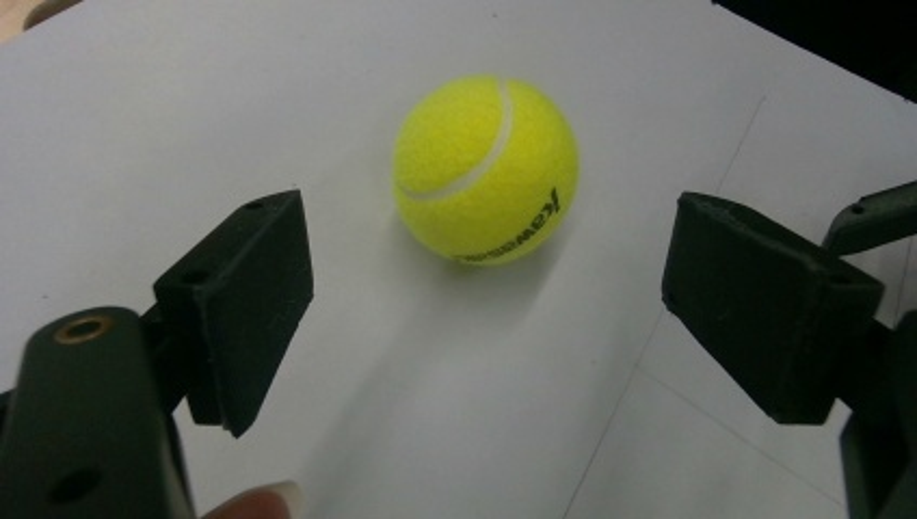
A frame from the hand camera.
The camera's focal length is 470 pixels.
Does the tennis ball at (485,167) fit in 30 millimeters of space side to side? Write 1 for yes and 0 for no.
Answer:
0
